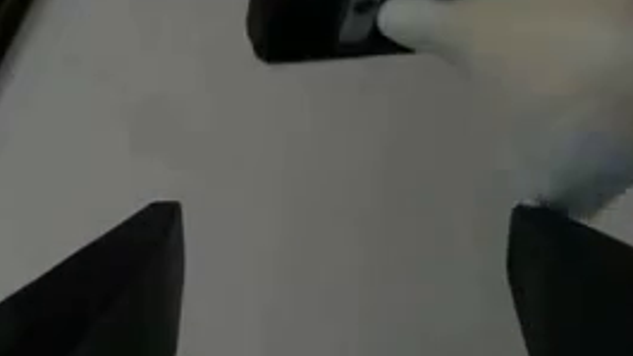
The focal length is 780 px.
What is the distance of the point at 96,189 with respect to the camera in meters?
0.444

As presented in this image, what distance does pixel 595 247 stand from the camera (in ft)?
0.302

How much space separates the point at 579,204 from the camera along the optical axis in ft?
0.345

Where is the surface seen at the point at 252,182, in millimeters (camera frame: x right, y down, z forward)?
(-35, 2, 413)

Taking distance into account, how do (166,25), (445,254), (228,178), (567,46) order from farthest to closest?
(166,25) > (228,178) > (445,254) > (567,46)

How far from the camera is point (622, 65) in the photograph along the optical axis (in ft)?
0.310

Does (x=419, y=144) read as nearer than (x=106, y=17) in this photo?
Yes

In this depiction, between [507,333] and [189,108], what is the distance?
0.223 meters

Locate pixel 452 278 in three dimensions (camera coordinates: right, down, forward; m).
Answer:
(0.060, 0.044, 0.351)

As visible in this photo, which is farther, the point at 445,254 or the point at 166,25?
the point at 166,25

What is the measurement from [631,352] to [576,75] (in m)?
0.034

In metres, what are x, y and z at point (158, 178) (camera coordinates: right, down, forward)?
(-0.089, -0.001, 0.434)

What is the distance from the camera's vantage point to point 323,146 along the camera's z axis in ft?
1.345

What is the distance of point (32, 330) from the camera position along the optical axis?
68 millimetres

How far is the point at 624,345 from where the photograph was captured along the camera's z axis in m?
0.081

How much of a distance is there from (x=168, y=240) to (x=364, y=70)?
0.343 meters

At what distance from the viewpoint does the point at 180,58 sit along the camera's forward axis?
0.477 m

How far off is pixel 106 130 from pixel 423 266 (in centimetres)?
21.9

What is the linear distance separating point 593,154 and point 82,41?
0.467 m

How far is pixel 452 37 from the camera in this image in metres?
0.111

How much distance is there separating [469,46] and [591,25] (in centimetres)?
1.8

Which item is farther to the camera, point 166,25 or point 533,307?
point 166,25

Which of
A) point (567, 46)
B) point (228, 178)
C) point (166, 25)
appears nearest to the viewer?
point (567, 46)
